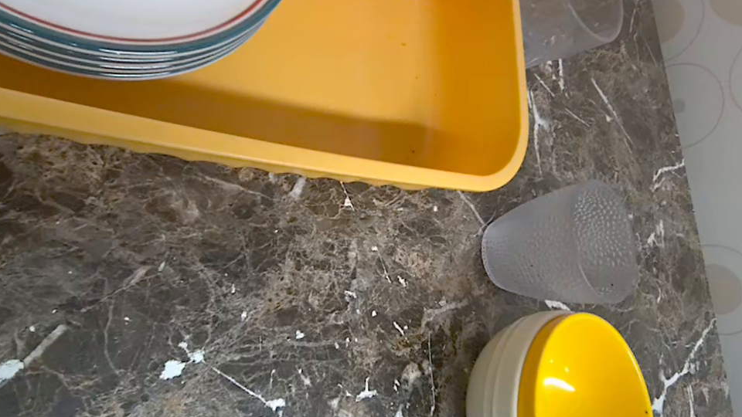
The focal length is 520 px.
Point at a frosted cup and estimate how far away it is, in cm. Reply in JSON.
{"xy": [557, 246], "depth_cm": 31.6}
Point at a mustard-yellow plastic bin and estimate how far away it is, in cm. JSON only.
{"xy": [372, 89], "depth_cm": 33.7}
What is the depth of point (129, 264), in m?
0.235
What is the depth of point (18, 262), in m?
0.211
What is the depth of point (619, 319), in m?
0.471
